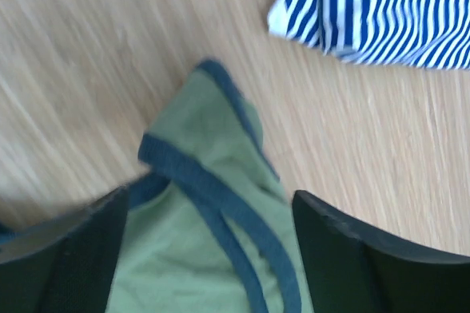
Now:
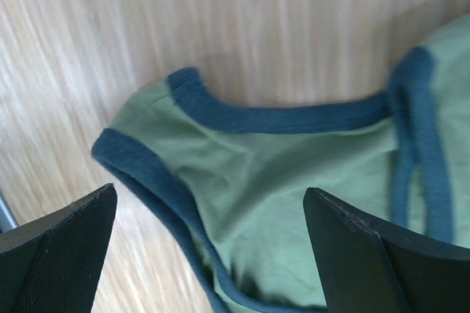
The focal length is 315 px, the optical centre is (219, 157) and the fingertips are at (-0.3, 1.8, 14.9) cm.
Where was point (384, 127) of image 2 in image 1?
[170, 193]
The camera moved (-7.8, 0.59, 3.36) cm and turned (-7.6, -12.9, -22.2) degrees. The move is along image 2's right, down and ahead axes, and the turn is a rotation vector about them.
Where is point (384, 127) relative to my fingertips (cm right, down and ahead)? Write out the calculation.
Same point in image 1: (170, 193)
Lens distortion: small
With the camera's turn undone = (170, 193) rotated by (7.6, 12.9, 22.2) degrees = (238, 144)
Shift in x = 238 - 384 = -146 px
Pixels from centre = 238 - 219 = 19 px
Depth = (focal length * move right - pixels from centre * move ahead) / shift = (315 * (-7.8) - 19 * 3.36) / (-146) = (-2457 - 63.84) / (-146) = -2520.84 / (-146) = 17.3 cm
Right of the camera = (x - centre x) * depth / focal length = (384 - 219) * 17.3 / 315 = 9.1 cm
Down from the camera = (y - centre y) * depth / focal length = (127 - 157) * 17.3 / 315 = -1.6 cm
Offset = (right, down, depth) - fingertips = (9.1, -1.6, 17.3) - (-0.3, 1.8, 14.9) = (9.4, -3.4, 2.4) cm
Between the fingers? no
